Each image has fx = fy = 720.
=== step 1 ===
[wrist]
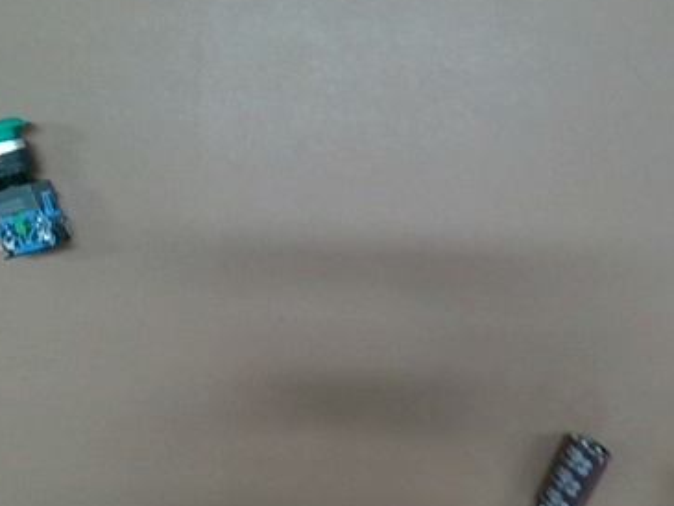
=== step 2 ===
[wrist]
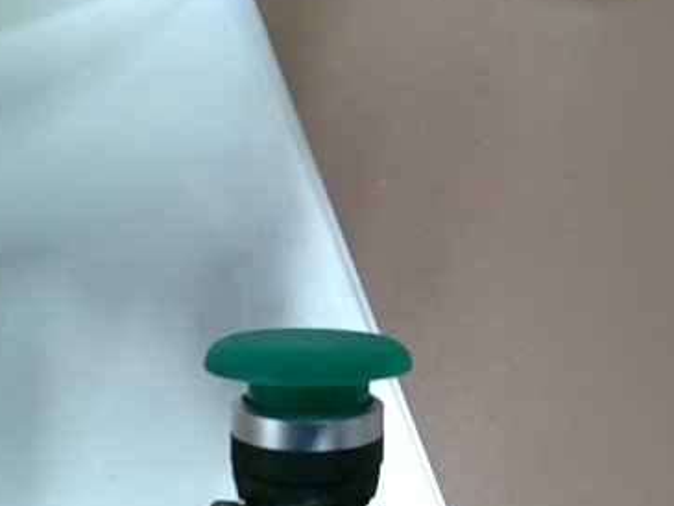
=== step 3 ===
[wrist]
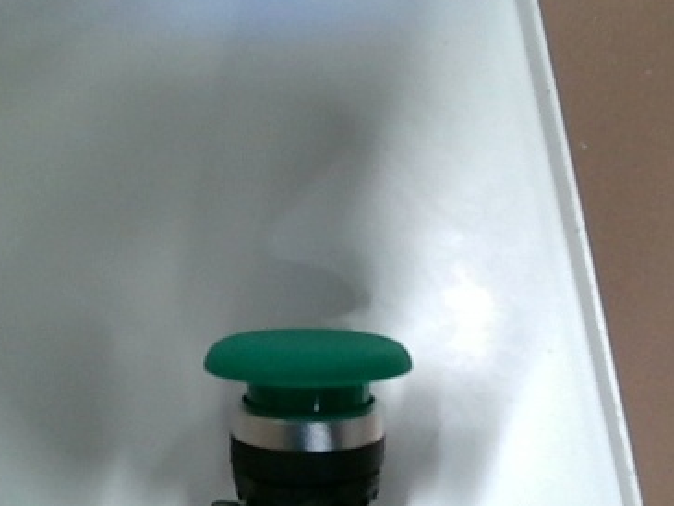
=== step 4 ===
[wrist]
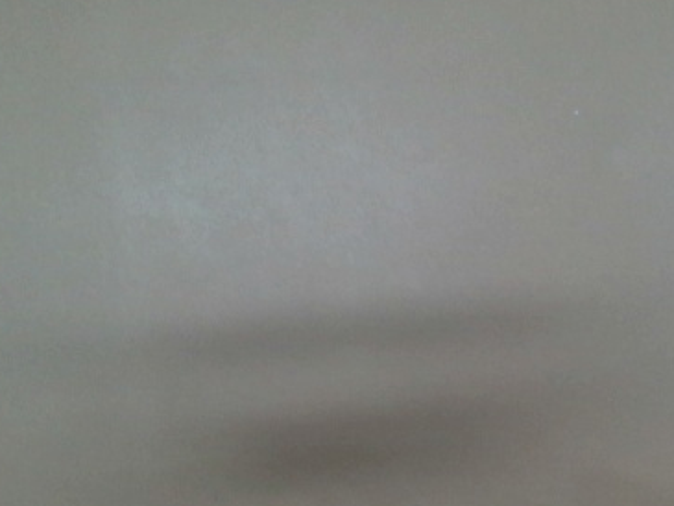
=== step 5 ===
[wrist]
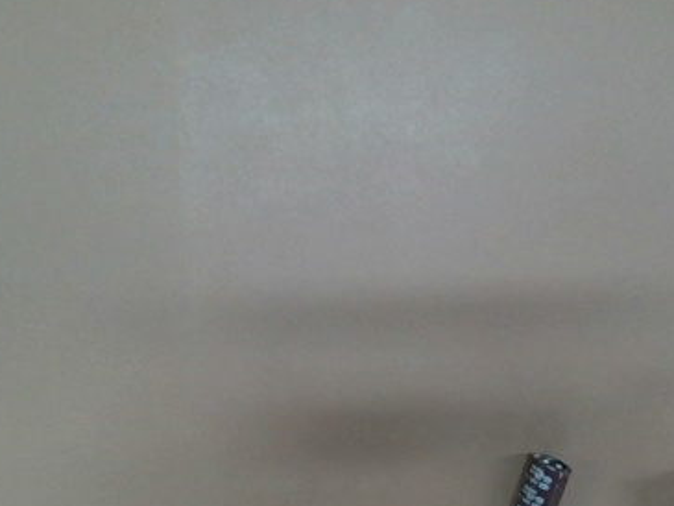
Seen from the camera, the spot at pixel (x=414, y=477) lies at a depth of 52.7 centimeters.
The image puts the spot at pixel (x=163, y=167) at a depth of 51.6 centimeters.
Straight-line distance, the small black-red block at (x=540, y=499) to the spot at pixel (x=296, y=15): 37.9 centimeters.
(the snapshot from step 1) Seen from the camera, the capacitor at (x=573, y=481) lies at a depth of 45.7 centimeters.
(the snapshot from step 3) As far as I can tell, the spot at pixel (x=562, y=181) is 22.2 centimeters from the camera.
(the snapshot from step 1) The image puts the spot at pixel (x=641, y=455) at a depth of 47.9 centimeters.
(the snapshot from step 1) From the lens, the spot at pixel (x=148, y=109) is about 45.0 centimeters away.
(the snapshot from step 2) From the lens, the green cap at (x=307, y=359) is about 13.3 centimeters away.
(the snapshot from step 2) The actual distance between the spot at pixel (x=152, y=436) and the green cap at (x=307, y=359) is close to 17.4 centimeters.
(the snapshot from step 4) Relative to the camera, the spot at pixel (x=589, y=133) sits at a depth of 51.6 centimeters.
